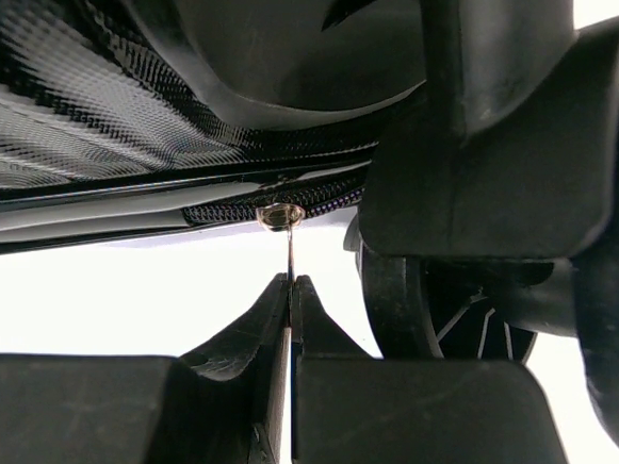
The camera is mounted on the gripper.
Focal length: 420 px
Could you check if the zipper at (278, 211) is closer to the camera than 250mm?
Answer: yes
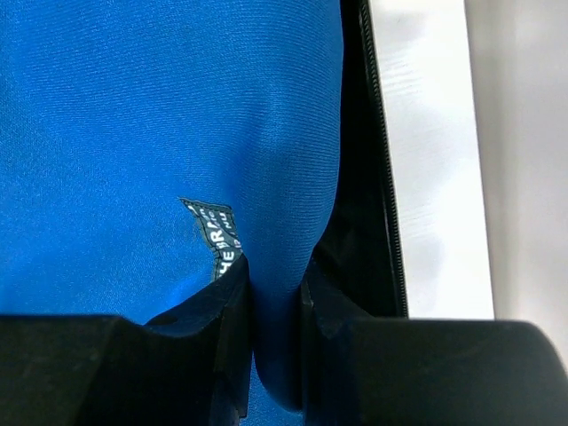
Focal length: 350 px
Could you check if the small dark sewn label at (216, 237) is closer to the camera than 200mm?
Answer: yes
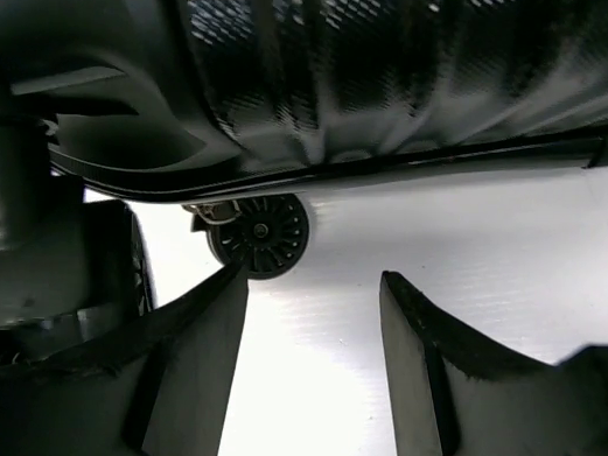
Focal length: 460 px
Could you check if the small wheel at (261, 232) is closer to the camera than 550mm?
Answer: yes
